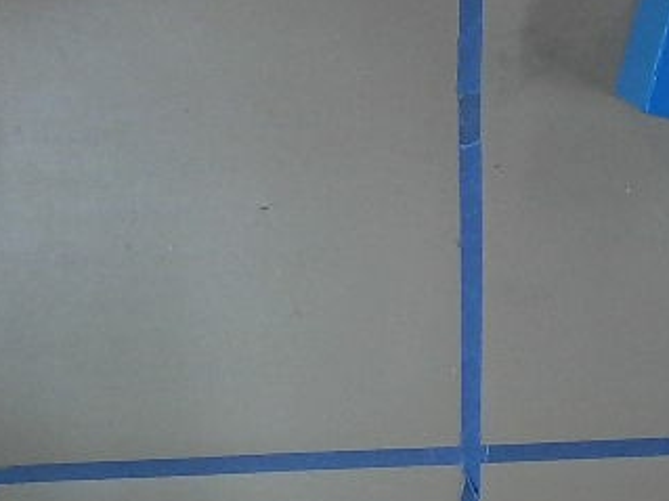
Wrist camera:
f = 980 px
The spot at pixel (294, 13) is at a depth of 421 millimeters.
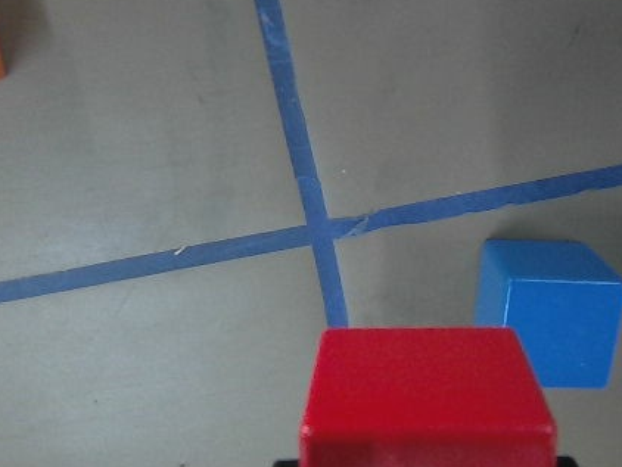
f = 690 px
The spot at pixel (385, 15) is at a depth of 282 millimeters.
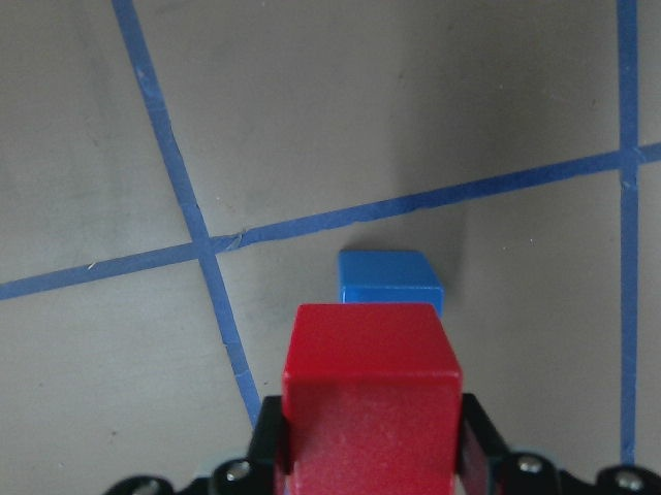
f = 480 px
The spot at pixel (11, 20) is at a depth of 228 millimeters.
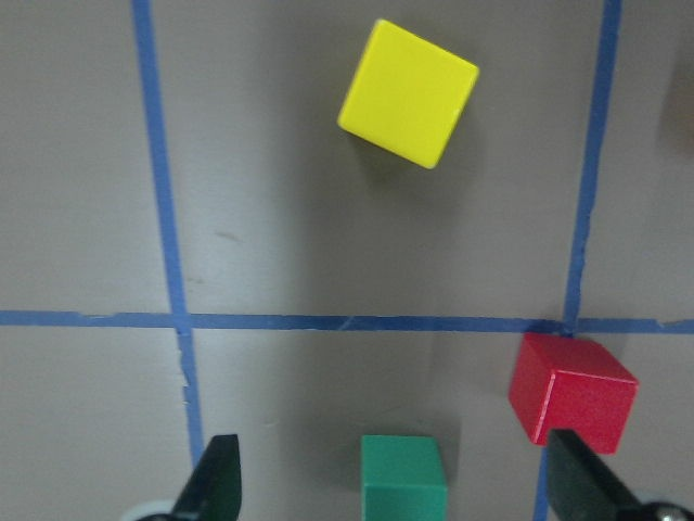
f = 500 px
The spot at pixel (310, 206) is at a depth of 294 millimeters.
